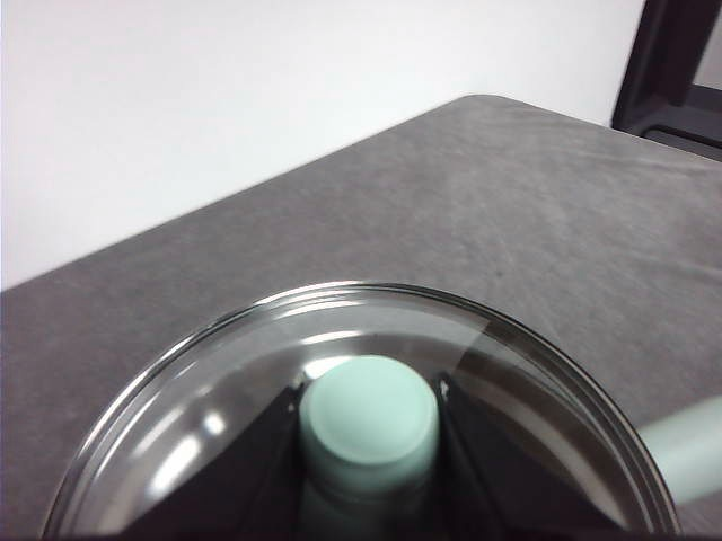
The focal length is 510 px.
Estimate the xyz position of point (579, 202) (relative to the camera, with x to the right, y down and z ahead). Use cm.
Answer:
(22.3, -7.4, 54.7)

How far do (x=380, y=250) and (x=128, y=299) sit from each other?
8.74 inches

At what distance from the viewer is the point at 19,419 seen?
33.6 cm

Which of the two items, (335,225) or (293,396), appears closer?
(293,396)

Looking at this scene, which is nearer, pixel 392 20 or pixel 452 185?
pixel 452 185

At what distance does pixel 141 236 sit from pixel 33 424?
0.214 meters

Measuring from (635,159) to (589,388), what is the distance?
54.6cm

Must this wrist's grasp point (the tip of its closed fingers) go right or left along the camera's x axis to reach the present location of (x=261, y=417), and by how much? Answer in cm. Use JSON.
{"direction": "left", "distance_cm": 2.2}

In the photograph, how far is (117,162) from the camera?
0.462 metres

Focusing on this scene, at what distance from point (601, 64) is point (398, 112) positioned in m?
0.645

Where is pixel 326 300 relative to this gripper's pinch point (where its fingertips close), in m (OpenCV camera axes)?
(-0.018, -0.018, 0.074)

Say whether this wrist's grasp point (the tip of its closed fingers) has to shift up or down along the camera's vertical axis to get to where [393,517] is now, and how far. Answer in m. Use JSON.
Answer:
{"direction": "down", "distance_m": 0.019}

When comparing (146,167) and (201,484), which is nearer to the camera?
(201,484)

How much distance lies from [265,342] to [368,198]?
38.3 centimetres

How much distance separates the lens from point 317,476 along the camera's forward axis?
4.12 inches

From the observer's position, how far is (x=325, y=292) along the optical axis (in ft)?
0.643

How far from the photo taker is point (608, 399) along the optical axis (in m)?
0.162

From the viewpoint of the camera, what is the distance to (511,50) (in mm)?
827

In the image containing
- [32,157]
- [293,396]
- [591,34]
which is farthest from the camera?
[591,34]

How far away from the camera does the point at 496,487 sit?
0.250 feet

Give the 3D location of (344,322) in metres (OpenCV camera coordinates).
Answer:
(-0.010, 0.020, 0.199)

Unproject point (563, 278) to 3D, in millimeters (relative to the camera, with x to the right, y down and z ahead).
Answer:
(170, 7, 449)

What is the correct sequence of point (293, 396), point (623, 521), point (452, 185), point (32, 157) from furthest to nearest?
point (452, 185) → point (32, 157) → point (623, 521) → point (293, 396)

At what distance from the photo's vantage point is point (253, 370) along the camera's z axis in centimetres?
18.5

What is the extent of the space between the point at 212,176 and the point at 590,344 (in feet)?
1.294

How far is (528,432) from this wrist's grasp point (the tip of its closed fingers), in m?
0.078

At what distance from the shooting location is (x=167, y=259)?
47.0 cm
